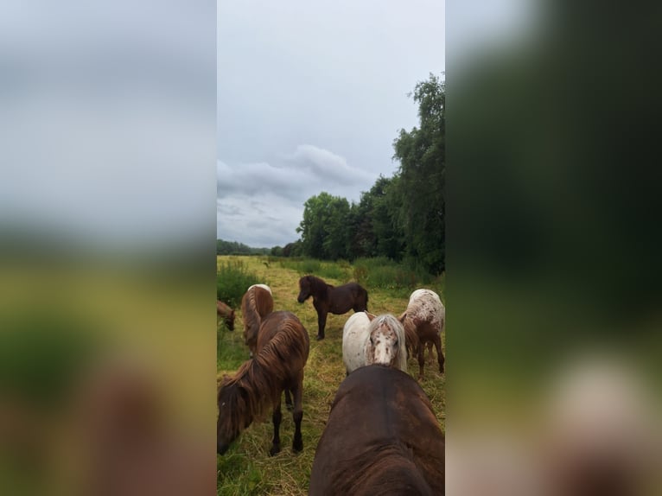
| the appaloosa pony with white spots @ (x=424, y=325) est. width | 0.41 meters |
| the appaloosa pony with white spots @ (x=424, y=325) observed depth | 3.32 meters |
